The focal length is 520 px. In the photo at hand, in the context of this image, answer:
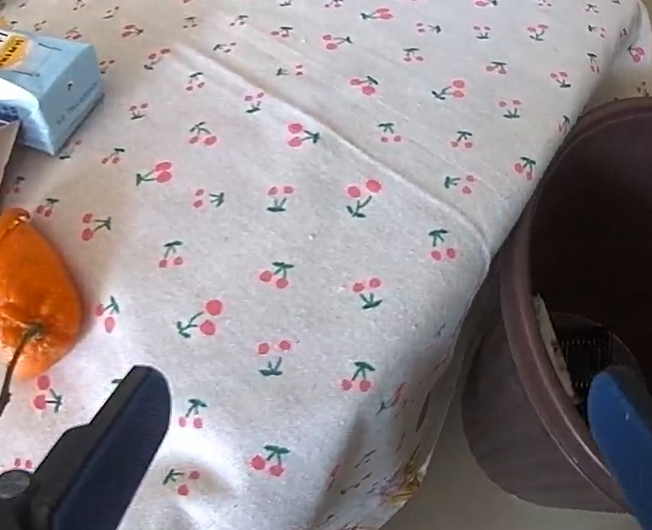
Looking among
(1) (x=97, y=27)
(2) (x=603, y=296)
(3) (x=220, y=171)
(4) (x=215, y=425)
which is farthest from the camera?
(2) (x=603, y=296)

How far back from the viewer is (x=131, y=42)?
0.895 ft

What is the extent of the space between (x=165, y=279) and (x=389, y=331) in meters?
0.085

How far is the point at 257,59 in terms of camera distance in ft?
0.835

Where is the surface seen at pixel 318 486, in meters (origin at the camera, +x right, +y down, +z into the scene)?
(-0.004, 0.075, 0.165)

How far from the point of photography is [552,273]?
43.6cm

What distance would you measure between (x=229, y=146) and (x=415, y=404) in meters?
0.147

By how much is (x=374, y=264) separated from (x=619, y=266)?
12.69 inches

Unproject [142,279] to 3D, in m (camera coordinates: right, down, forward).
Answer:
(-0.071, 0.006, 0.193)

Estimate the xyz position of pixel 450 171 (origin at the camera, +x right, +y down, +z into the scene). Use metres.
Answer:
(0.051, -0.038, 0.207)

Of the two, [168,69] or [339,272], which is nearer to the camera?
[339,272]

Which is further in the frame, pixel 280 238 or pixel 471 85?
pixel 471 85

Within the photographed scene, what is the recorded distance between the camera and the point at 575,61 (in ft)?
0.786

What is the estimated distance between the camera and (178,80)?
25.1cm

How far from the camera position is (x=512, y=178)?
0.205 metres

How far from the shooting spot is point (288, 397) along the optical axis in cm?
16.7

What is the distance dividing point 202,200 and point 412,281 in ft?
0.301

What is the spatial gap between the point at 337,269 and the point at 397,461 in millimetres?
133

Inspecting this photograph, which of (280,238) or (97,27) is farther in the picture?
(97,27)

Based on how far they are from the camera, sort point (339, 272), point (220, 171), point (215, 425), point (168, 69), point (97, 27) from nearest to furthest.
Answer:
point (215, 425) < point (339, 272) < point (220, 171) < point (168, 69) < point (97, 27)

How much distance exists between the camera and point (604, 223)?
0.356 metres

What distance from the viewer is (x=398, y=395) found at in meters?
0.194

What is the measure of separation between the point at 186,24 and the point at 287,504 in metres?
0.260
